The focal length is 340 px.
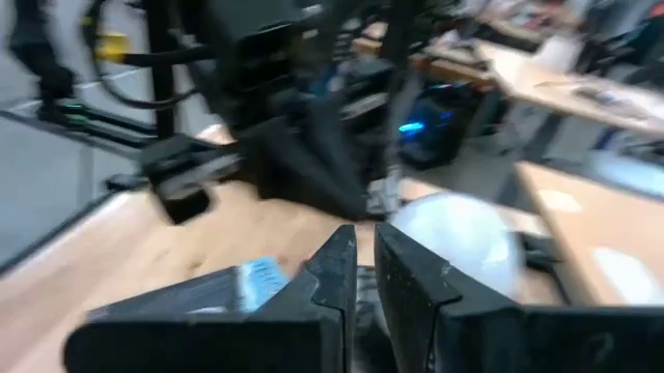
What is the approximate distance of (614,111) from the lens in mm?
1572

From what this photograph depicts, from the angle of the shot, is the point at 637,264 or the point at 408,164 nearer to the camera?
the point at 637,264

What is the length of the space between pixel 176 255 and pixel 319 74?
0.335 metres

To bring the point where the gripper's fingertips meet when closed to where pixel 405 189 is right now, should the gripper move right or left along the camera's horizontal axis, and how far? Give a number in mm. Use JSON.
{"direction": "right", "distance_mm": 141}

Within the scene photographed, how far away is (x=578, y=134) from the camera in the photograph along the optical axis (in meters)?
2.681

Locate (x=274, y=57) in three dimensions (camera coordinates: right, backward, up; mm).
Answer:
(-36, -213, 81)

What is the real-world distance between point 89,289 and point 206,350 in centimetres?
44.4

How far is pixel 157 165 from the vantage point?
0.195m

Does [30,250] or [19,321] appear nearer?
[19,321]

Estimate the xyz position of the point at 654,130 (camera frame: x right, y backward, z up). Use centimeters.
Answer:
(141.7, -146.3, 24.3)

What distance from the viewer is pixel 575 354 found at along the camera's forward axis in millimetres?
35

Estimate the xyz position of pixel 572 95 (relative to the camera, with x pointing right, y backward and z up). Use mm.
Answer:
(1189, -1643, 442)

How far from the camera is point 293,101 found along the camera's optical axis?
219 mm

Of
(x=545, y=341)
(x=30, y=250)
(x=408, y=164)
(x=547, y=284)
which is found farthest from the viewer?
(x=408, y=164)

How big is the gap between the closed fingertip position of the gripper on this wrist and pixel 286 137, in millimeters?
119

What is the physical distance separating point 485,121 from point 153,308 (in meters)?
2.820

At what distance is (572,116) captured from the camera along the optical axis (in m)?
1.462

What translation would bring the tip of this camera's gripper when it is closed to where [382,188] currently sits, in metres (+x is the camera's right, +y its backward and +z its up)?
(0.080, -0.490, 0.014)

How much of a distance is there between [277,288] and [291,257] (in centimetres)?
6.8

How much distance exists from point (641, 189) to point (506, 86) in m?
0.671

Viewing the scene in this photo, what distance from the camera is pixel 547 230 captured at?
705mm

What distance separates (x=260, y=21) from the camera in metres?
0.202

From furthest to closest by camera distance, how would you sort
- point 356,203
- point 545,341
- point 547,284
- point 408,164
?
point 408,164, point 547,284, point 356,203, point 545,341

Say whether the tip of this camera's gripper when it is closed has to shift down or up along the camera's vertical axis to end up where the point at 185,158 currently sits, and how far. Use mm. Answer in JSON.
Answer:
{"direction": "up", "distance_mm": 35}

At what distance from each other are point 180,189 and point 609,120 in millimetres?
1816

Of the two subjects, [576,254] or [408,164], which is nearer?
[576,254]

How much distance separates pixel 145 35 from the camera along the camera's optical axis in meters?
0.498
